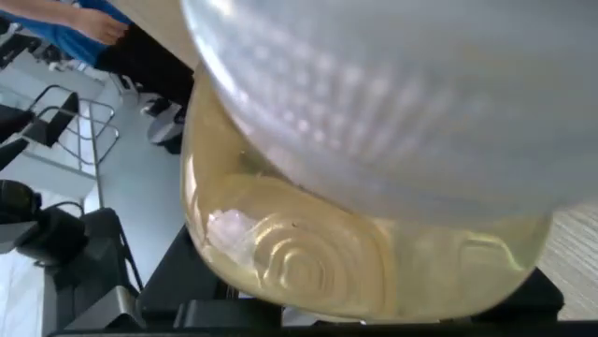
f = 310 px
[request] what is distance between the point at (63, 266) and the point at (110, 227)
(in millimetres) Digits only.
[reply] 113
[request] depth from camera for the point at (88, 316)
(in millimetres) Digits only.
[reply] 500
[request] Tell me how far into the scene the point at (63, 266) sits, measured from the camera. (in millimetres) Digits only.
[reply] 632
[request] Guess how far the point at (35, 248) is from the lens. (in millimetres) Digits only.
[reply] 596
